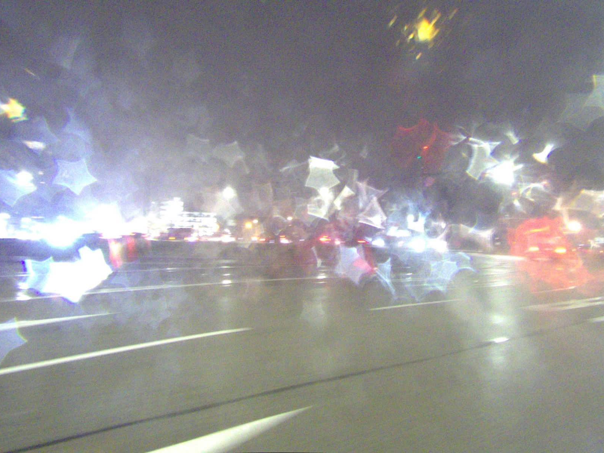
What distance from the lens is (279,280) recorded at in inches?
402

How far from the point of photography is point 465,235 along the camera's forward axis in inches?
2335

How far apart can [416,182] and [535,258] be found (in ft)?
33.8

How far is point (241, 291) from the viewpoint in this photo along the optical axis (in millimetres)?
8278

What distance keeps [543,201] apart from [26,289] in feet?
308

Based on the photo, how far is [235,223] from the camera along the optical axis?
7899 cm

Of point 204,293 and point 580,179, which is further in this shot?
point 580,179

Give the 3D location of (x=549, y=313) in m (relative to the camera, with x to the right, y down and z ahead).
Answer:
(4.82, 1.63, 7.53)

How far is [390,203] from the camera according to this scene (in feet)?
91.9

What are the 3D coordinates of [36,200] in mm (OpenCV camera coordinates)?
(-11909, -1123, 16012)

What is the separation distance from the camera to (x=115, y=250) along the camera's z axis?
52.5 feet

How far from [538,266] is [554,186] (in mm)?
64657

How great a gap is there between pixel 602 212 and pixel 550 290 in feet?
272

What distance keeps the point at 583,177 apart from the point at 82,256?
9161cm

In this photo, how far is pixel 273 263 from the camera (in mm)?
15142

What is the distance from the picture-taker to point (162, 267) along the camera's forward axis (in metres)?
12.4

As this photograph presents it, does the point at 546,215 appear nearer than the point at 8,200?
No

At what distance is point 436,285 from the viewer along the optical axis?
10.6 m

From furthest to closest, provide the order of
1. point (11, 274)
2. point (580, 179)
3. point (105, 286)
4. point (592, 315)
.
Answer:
point (580, 179) > point (11, 274) > point (105, 286) > point (592, 315)

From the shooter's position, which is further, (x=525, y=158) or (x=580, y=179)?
(x=580, y=179)

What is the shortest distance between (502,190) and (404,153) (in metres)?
6.75

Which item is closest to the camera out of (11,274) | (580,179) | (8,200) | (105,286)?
(105,286)

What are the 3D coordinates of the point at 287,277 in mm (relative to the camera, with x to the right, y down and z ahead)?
(-423, 1428, 10812)
